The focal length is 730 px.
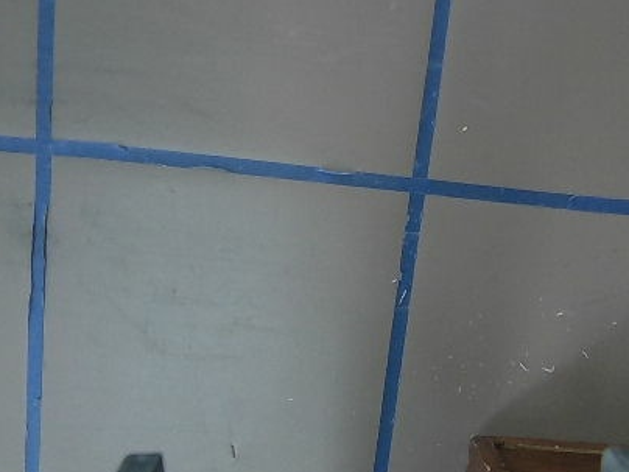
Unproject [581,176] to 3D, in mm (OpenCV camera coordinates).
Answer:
(170, -38, 463)

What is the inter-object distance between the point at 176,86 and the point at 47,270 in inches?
5.73

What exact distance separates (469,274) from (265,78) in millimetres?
180

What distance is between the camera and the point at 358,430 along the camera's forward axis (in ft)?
1.597

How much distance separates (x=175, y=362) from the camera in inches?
19.01

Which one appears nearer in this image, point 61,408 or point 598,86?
point 598,86

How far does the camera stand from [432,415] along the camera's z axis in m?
0.484

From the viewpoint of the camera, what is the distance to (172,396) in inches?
19.13

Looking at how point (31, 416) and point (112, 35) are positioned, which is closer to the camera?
point (112, 35)

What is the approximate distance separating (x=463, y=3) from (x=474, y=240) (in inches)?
5.75

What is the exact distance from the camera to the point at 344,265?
0.473 meters

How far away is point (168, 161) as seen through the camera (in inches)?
18.37

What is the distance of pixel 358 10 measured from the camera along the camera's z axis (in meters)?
0.453

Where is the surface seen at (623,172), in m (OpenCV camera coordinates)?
(0.197, -0.041, 0.463)

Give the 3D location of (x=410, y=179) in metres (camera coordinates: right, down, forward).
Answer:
(0.061, -0.036, 0.466)

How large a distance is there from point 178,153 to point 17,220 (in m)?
0.113

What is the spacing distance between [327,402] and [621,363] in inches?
7.82

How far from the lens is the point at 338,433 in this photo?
0.487 metres

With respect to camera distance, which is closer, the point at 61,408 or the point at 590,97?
the point at 590,97

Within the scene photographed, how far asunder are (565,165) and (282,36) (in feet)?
0.641

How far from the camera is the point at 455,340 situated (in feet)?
1.567
